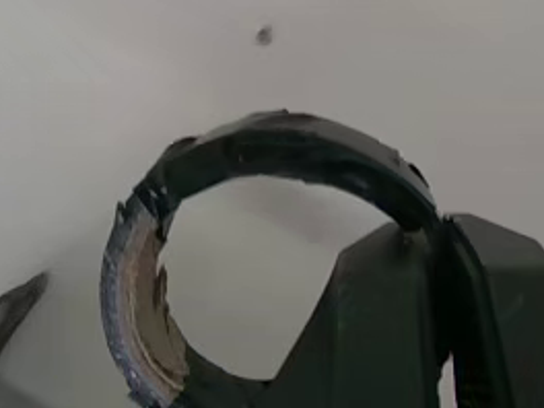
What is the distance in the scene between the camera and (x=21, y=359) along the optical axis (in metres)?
0.165

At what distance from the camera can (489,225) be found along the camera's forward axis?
87 mm

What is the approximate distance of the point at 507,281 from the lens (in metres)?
0.074

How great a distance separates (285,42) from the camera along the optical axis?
14.7 centimetres

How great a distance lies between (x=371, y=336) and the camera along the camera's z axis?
6.9 centimetres

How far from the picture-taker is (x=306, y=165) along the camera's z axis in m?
0.091

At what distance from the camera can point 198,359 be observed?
9.8cm

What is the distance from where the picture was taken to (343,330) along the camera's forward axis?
71 mm
